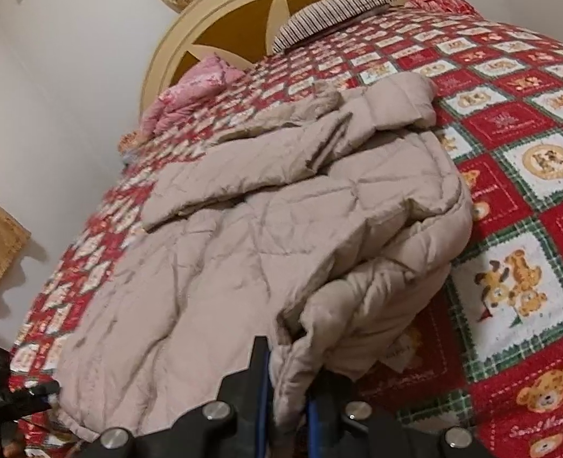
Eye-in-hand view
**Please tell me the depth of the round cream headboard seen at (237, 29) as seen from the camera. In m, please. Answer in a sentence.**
Looking through the camera, the round cream headboard seen at (237, 29) is about 1.62 meters away.

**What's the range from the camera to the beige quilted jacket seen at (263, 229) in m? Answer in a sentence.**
The camera sees the beige quilted jacket seen at (263, 229) at a depth of 0.31 meters.

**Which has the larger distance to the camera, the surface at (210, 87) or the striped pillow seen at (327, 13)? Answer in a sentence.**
Of the two, the surface at (210, 87) and the striped pillow seen at (327, 13), the farther is the surface at (210, 87).

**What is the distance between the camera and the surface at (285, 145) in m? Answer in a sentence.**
The surface at (285, 145) sits 0.39 meters from the camera.

